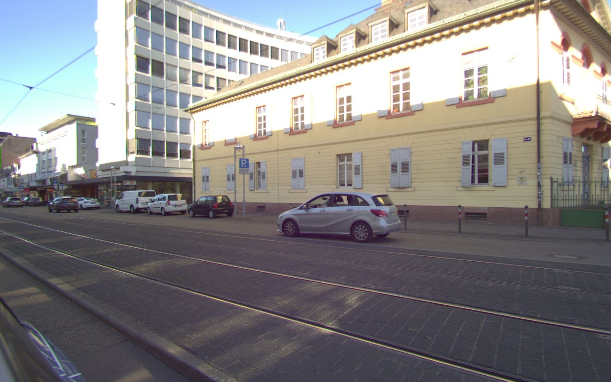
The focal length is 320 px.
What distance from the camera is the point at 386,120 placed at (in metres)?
17.0

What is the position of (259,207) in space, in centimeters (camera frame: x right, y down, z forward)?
(-307, 126, 2346)

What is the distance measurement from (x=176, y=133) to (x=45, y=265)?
37111mm

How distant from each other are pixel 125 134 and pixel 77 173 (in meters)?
22.1

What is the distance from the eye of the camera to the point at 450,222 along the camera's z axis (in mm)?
14715

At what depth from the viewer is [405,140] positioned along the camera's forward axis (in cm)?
1636

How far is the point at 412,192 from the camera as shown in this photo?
53.0 feet

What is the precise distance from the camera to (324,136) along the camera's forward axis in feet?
64.2

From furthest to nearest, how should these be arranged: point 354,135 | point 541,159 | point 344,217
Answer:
point 354,135
point 541,159
point 344,217

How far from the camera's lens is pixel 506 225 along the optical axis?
1297cm

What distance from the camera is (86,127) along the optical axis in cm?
5100

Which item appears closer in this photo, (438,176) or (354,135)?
(438,176)

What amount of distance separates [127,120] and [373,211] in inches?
1499

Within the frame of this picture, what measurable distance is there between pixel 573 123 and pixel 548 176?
3.33 m

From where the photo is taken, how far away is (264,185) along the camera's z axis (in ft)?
75.3

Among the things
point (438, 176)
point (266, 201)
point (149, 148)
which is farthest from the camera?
point (149, 148)

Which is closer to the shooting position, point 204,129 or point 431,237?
point 431,237

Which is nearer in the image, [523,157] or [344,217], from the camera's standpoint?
[344,217]

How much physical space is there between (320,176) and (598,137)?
14.1 m

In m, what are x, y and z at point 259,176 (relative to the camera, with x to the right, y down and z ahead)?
(-3.13, -1.01, 23.88)

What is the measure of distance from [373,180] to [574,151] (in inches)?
348

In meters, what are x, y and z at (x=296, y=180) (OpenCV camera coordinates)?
(-0.27, -0.62, 21.01)

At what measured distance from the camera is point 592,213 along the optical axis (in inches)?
469
